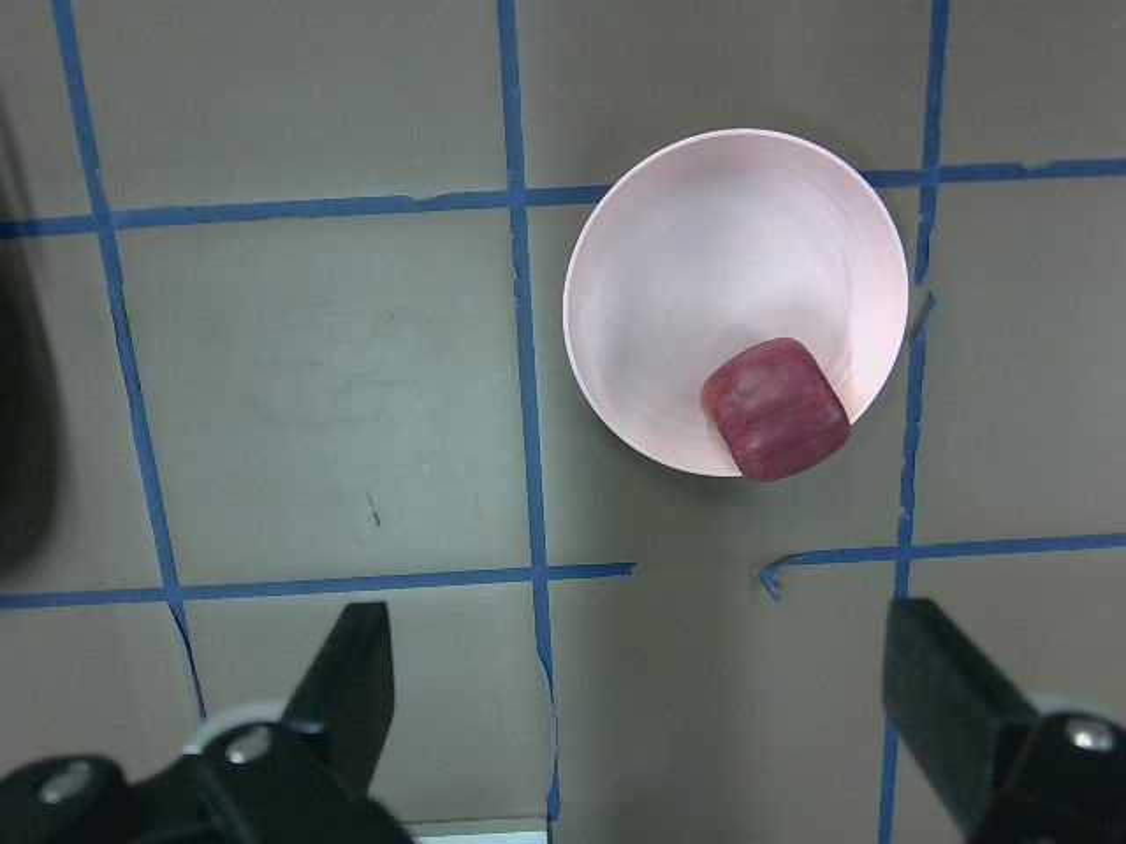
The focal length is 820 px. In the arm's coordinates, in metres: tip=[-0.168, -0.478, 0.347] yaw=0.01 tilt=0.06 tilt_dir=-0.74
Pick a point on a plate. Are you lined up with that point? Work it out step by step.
Plate: at (741, 238)
Going straight down, the gripper lands at: (586, 349)
Error right in the image ≈ 0.091 m
Error up in the image ≈ 0.061 m
Image right, in the arm's axes = (cos(yaw), sin(yaw)) = (cos(0.01), sin(0.01)) = (1.000, 0.010)
Image up, in the arm's axes = (-sin(yaw), cos(yaw)) = (-0.010, 1.000)
Move = error right × image right + error up × image up = 0.091 × (1.000, 0.010) + 0.061 × (-0.010, 1.000) = (0.090, 0.062) m
Goal = tip + move = (-0.168, -0.478) + (0.090, 0.062) = (-0.078, -0.416) m
Length of the move = √(0.090² + 0.062²) = 0.109 m
Lined up (within 0.02 m)? 0.109 ≥ 0.02, so no
